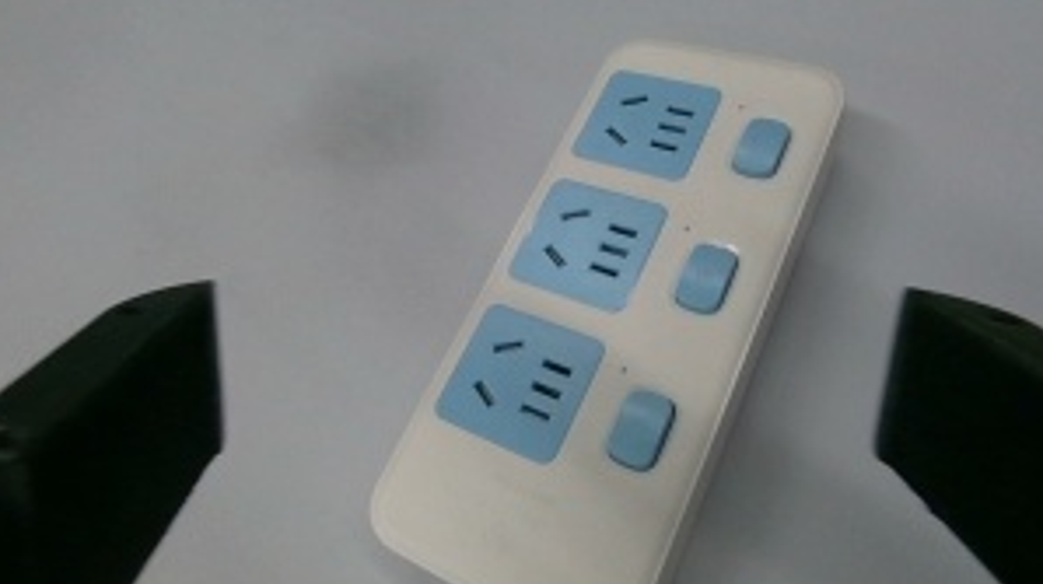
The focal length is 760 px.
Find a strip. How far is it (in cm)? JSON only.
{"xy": [617, 347], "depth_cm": 18.7}
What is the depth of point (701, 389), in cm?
17.7
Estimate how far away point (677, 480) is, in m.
0.17
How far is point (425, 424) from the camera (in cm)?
19.2
